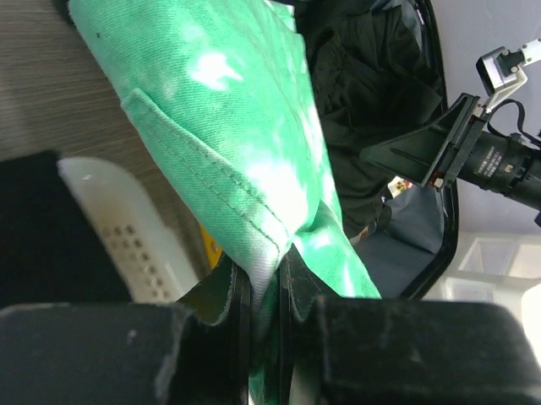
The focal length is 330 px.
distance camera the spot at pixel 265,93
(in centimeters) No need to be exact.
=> about 14 cm
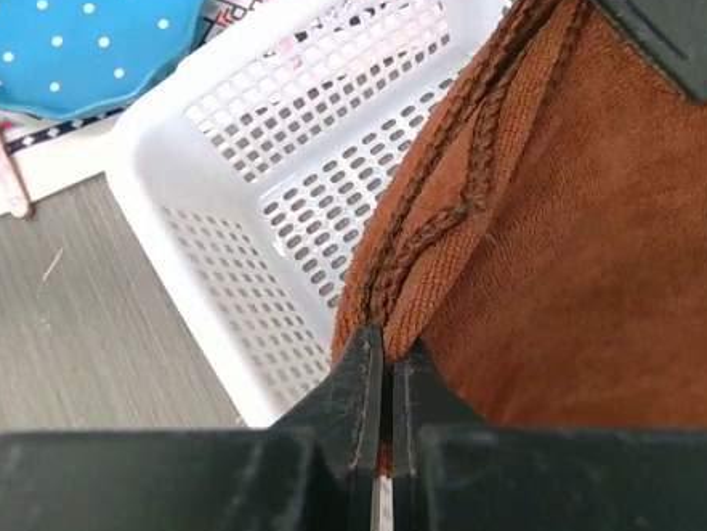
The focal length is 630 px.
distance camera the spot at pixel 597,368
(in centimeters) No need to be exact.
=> about 21 cm
